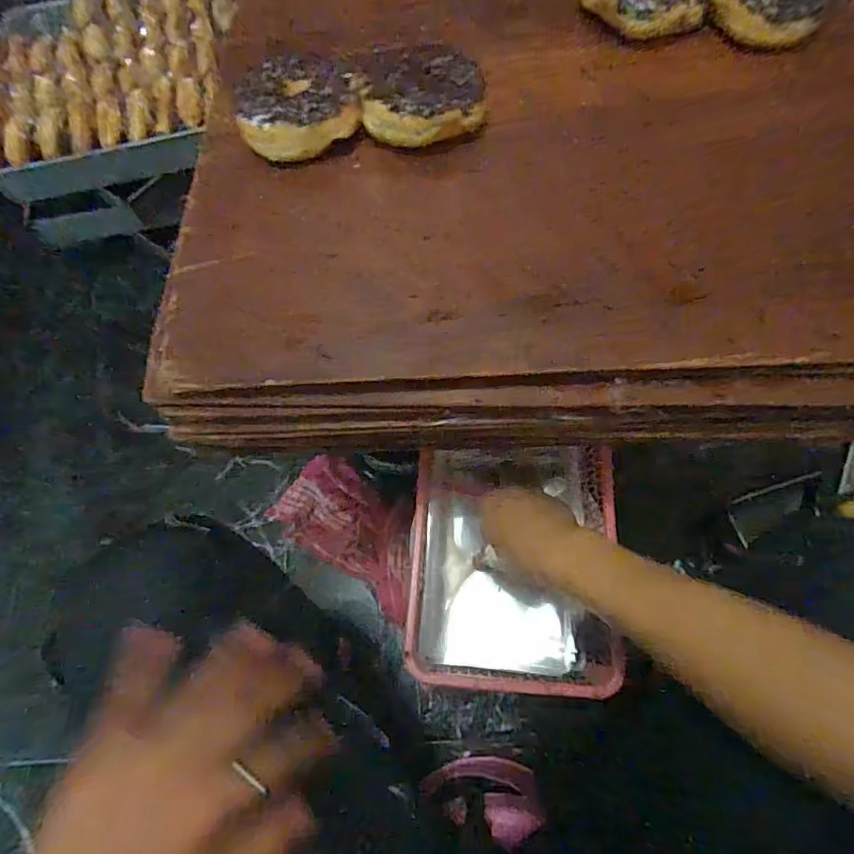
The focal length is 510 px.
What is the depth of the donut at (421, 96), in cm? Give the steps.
Opposite edges: (358, 94), (486, 94)
Real span: about 10.1 cm
Span in pixels = 486 - 358 = 128 px
Depth = focal length * real span / span in pixels = 510 * 10.1 / 128 = 40.2 cm
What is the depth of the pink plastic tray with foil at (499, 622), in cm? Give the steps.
Opposite edges: (529, 447), (529, 695)
Real span: about 25.2 cm
Span in pixels = 695 - 447 = 248 px
Depth = focal length * real span / span in pixels = 510 * 25.2 / 248 = 51.8 cm
